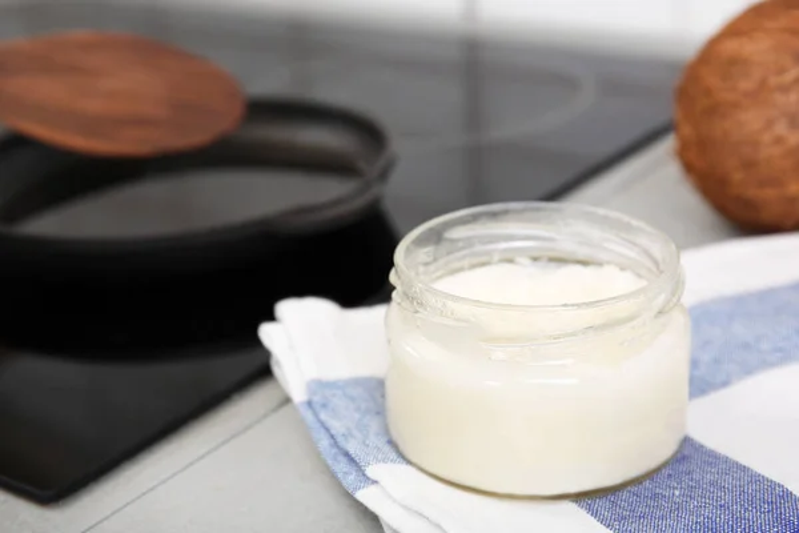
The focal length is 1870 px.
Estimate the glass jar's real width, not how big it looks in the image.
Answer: 0.085 m
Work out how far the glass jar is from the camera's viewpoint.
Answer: 0.523 m
